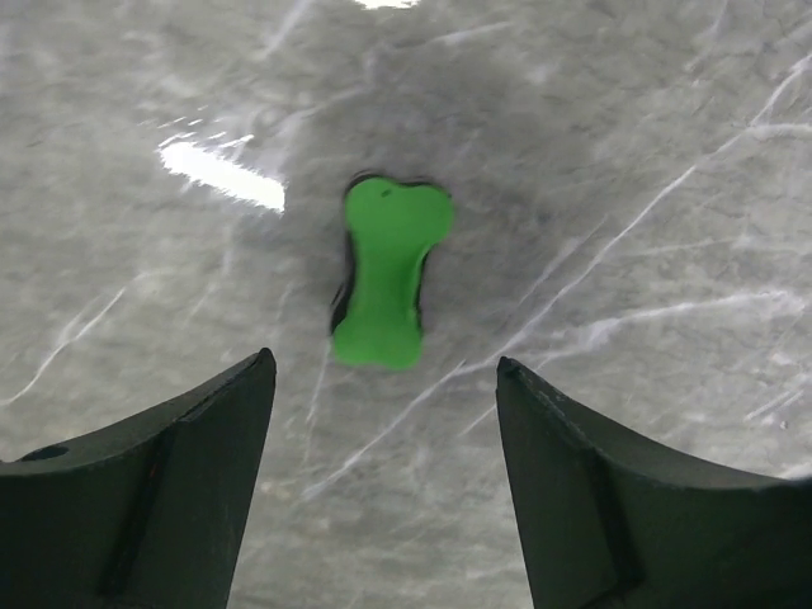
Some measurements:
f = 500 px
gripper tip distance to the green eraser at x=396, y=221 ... 0.05 meters
